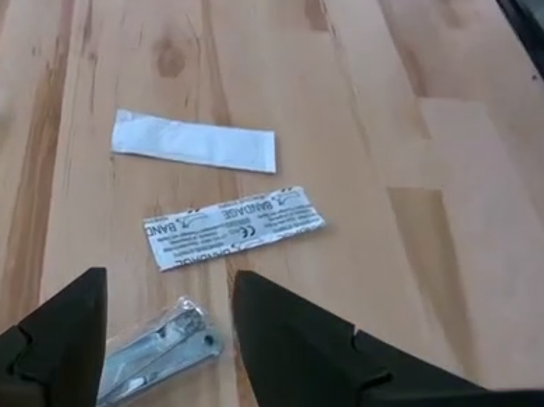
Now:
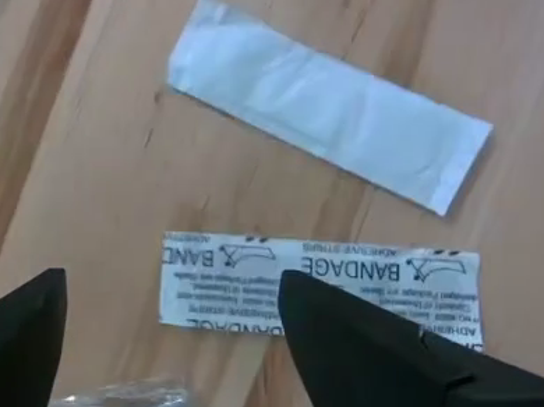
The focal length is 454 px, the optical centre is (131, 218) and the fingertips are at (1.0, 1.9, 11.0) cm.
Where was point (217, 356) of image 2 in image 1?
[200, 277]
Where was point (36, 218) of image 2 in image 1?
[62, 235]
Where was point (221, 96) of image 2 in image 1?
[145, 149]
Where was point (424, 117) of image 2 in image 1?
[244, 136]
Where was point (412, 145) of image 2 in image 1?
[245, 148]
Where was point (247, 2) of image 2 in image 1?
[140, 108]
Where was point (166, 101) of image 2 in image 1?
[117, 159]
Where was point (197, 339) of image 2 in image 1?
[185, 271]
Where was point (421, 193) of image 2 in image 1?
[260, 166]
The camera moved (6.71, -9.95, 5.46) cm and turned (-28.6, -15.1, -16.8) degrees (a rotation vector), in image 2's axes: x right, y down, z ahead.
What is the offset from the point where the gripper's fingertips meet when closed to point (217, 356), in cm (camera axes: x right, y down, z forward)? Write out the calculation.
Match in image 1: (200, 277)
Lens distortion: small
With the camera's turn undone = (200, 277) rotated by (28.6, 15.1, 16.8) degrees = (352, 80)
Disparity in y = 80 - 356 = -276 px
Pixels from centre = 80 - 218 = -138 px
Depth = (focal length · move down - pixels from centre · move ahead) / disparity = (454 · (-9.95) - (-138) · 5.46) / (-276) = (-4517.3 - (-753.48)) / (-276) = -3763.82 / (-276) = 13.6 cm
Right of the camera = (x - centre x) · depth / focal length = (217 - 131) · 13.6 / 454 = 2.6 cm
Down from the camera = (y - centre y) · depth / focal length = (356 - 218) · 13.6 / 454 = 4.1 cm
Offset = (right, down, depth) - fingertips = (2.6, 4.1, 13.6) - (1.0, 1.9, 11.0) = (1.6, 2.2, 2.6) cm
Would closing now pinch that exact spot? no
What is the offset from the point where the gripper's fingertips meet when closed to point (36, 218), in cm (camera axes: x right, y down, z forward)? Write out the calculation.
Match in image 1: (62, 235)
Lens distortion: small
With the camera's turn undone = (62, 235) rotated by (28.6, 15.1, 16.8) degrees = (217, -11)
Disparity in y = -11 - 218 = -229 px
Pixels from centre = -11 - 218 = -229 px
Depth = (focal length · move down - pixels from centre · move ahead) / disparity = (454 · (-9.95) - (-229) · 5.46) / (-229) = (-4517.3 - (-1250.34)) / (-229) = -3266.96 / (-229) = 14.3 cm
Right of the camera = (x - centre x) · depth / focal length = (36 - 131) · 14.3 / 454 = -3.0 cm
Down from the camera = (y - centre y) · depth / focal length = (218 - 218) · 14.3 / 454 = 0.0 cm
Offset = (right, down, depth) - fingertips = (-3.0, 0.0, 14.3) - (1.0, 1.9, 11.0) = (-4.0, -1.9, 3.3) cm
Would closing now pinch that exact spot? no
